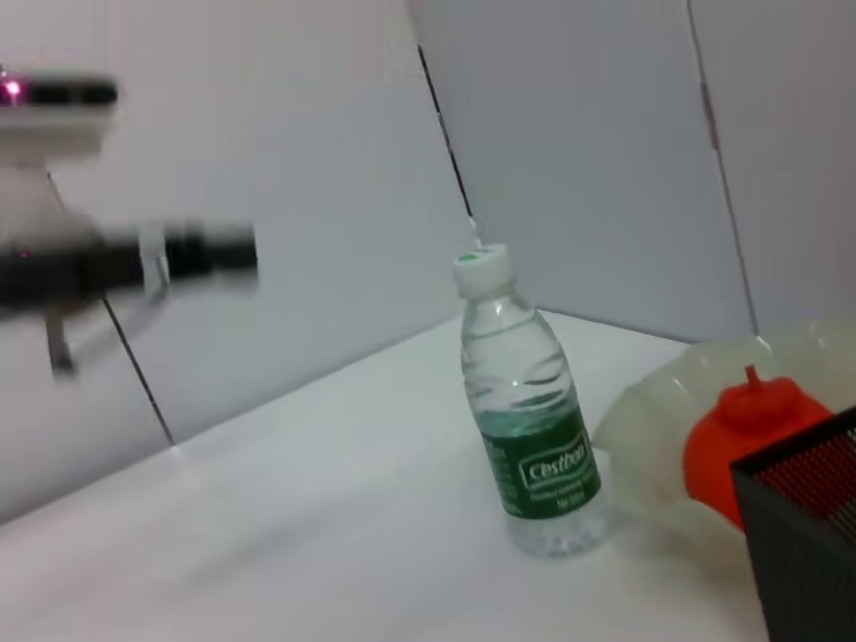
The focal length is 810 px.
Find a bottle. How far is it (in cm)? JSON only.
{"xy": [522, 391], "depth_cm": 43.3}
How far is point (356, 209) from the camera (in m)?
0.903
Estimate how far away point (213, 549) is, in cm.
61.2
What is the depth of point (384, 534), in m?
0.554
